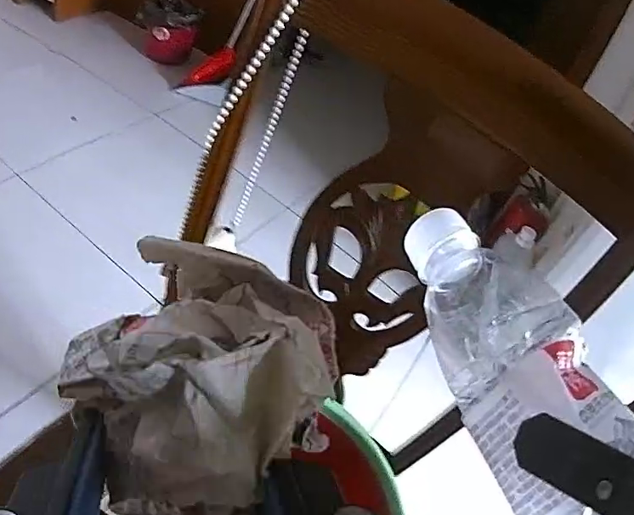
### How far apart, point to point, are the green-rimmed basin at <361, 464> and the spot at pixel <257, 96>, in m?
0.328 m

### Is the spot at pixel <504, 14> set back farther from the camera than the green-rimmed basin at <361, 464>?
yes

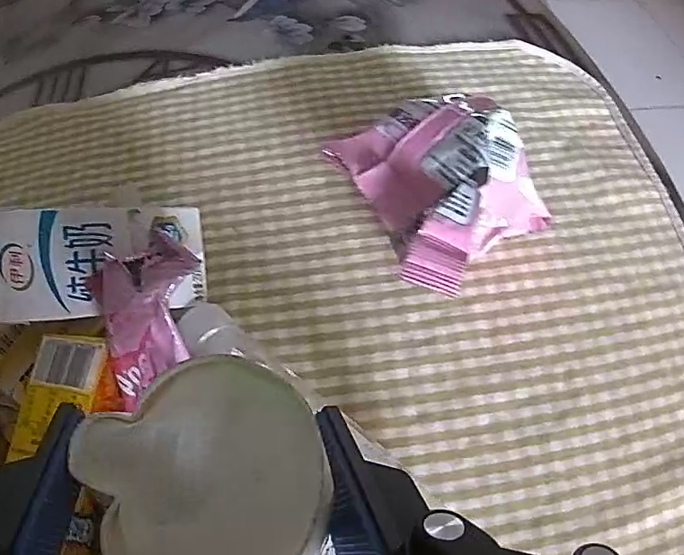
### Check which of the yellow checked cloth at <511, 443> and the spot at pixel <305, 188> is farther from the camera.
the spot at pixel <305, 188>

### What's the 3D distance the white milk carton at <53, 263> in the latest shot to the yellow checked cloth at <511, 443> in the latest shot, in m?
0.234 m

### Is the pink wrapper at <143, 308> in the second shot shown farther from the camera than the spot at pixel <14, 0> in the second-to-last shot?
no

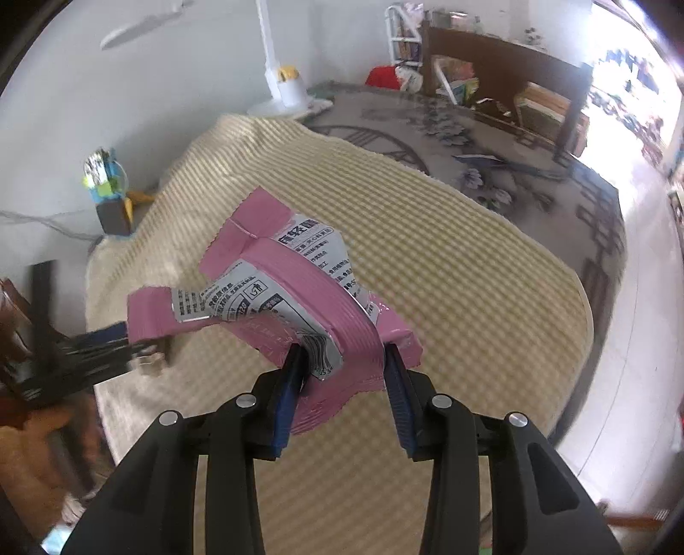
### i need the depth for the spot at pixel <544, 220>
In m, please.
0.265 m

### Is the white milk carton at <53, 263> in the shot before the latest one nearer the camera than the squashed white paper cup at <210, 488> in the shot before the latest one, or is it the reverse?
the squashed white paper cup

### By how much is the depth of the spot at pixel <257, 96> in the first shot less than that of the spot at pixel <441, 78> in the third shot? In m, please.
0.227 m

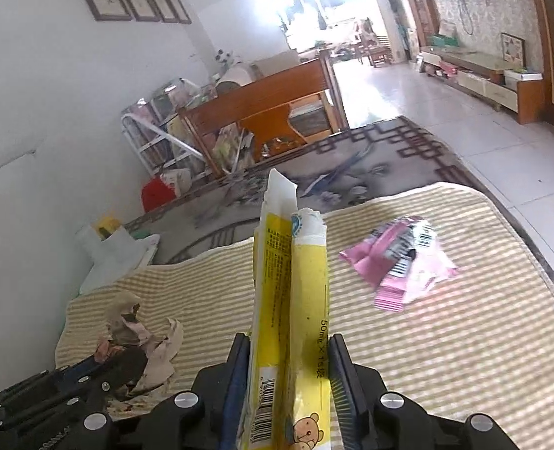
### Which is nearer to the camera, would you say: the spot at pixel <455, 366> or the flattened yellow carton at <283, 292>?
the flattened yellow carton at <283, 292>

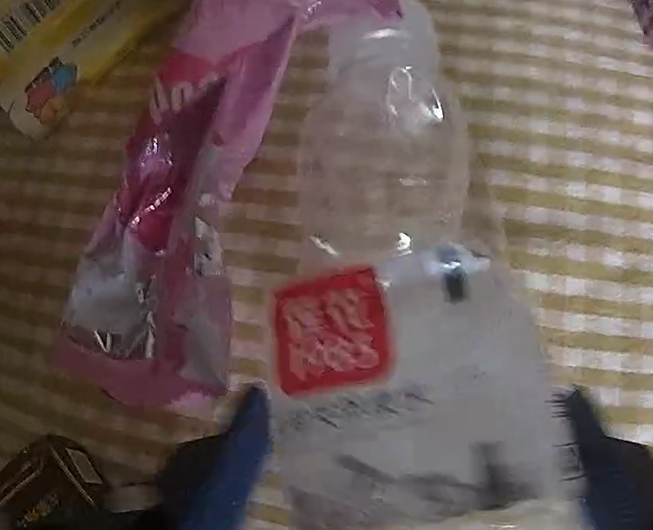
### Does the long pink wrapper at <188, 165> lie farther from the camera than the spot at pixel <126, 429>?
no

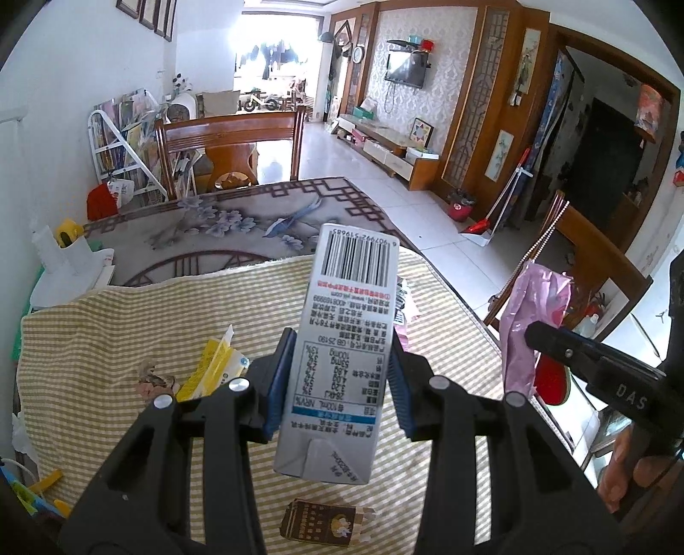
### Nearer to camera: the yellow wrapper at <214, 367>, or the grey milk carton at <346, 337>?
the grey milk carton

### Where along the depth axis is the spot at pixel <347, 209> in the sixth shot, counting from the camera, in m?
0.620 m

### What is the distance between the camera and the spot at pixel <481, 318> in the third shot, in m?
0.221 m

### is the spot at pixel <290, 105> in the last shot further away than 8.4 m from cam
no

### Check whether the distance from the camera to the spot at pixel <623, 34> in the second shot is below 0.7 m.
no

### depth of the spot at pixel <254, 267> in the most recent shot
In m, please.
0.432 m

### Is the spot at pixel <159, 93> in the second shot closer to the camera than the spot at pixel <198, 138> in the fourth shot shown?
yes

